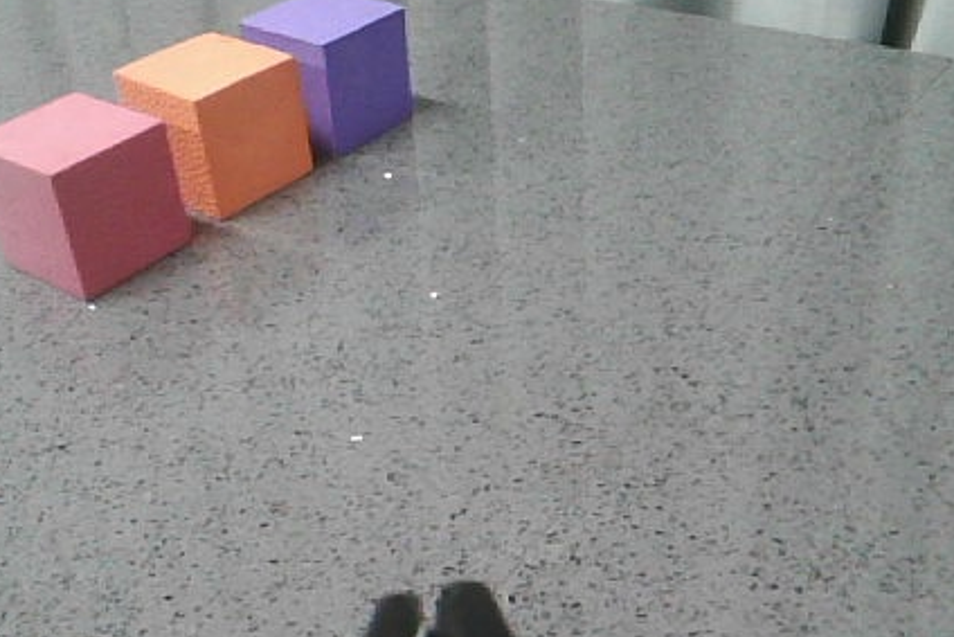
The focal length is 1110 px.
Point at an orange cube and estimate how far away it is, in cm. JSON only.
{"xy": [223, 93], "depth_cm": 49.1}
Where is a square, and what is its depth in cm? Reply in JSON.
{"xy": [73, 172], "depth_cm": 44.0}
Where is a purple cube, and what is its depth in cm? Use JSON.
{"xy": [343, 37], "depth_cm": 53.4}
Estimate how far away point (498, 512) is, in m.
0.35
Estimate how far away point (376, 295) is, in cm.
45.9
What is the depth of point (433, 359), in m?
0.42
